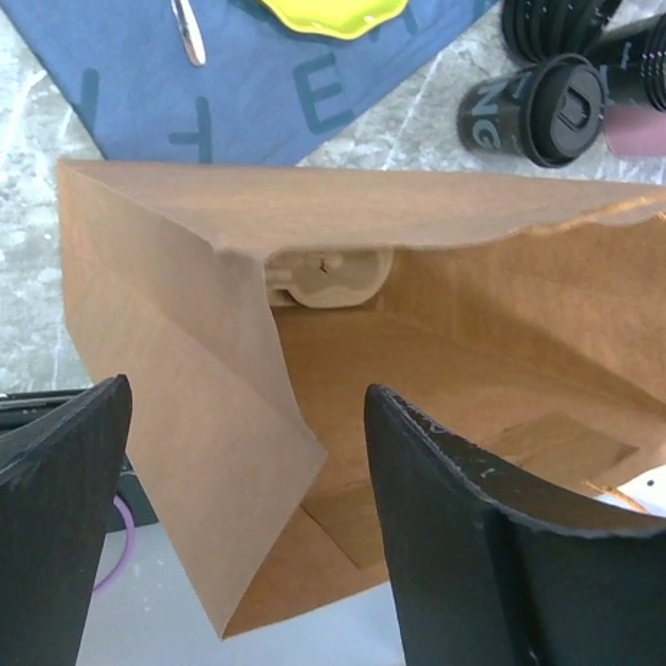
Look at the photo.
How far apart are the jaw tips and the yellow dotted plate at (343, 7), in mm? 397
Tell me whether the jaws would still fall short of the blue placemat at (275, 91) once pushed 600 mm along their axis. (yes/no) no
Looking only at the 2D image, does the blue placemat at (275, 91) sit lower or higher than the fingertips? higher
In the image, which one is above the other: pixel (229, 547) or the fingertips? the fingertips
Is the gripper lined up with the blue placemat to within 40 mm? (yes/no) no
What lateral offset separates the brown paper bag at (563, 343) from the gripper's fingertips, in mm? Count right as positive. 175
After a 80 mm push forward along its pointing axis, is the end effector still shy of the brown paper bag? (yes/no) yes
